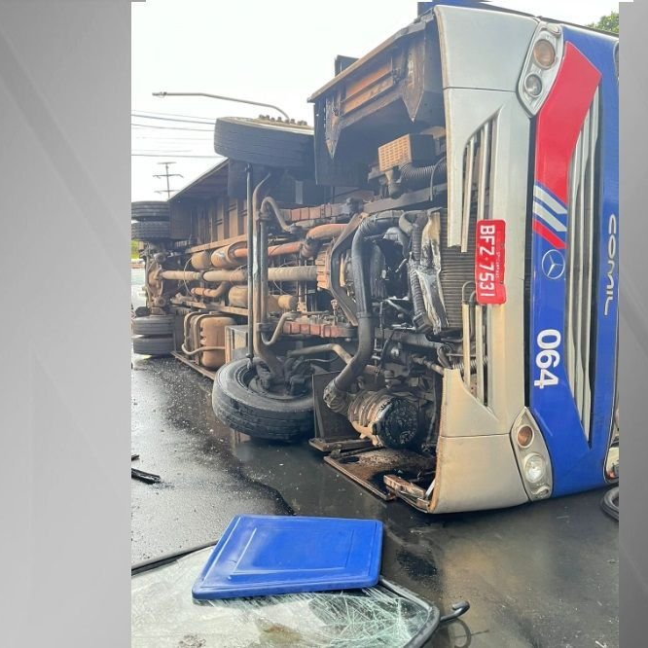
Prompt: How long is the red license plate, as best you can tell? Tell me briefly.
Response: 0.38 metres end to end.

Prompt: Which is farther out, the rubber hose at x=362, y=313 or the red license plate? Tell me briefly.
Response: My answer is the rubber hose.

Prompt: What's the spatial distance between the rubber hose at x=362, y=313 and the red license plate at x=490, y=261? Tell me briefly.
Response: 1.06 metres or so.

